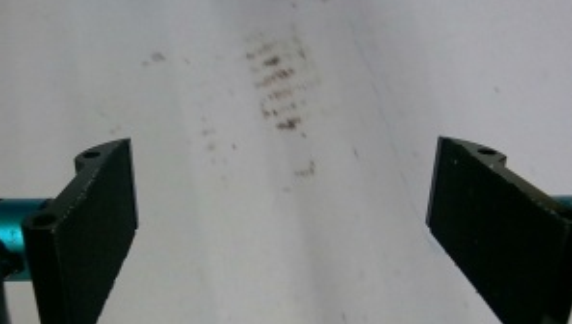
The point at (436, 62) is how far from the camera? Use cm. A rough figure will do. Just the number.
30
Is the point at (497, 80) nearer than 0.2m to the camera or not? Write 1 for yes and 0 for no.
0
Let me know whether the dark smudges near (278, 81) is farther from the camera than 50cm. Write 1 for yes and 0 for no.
0
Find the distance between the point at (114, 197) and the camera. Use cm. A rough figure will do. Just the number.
9
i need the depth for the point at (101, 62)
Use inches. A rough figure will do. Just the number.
11
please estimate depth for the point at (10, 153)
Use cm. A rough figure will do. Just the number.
27
